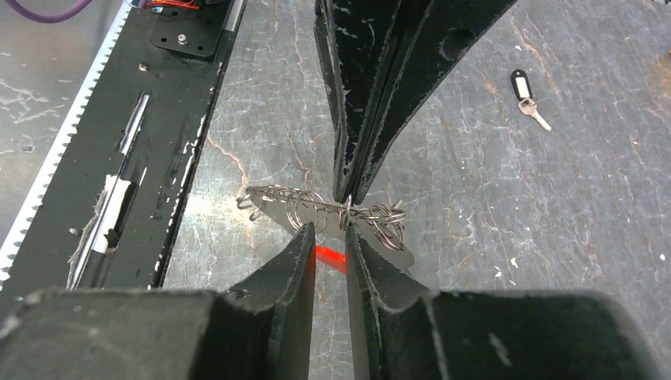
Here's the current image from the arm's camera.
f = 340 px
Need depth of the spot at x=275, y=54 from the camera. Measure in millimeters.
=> 409 millimeters
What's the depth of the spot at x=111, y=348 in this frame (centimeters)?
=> 3.1 centimeters
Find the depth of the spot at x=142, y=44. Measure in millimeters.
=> 377 millimeters
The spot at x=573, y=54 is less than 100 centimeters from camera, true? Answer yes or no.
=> Yes
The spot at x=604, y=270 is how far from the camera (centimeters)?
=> 38.9 centimeters
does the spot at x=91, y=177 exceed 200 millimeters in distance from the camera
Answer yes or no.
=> Yes
